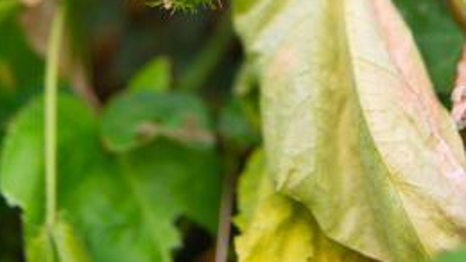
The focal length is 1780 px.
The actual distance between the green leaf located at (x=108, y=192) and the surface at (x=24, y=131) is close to three centimetres.
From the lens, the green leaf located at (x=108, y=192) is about forty-three centimetres away.
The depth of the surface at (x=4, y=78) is forty-nine centimetres.
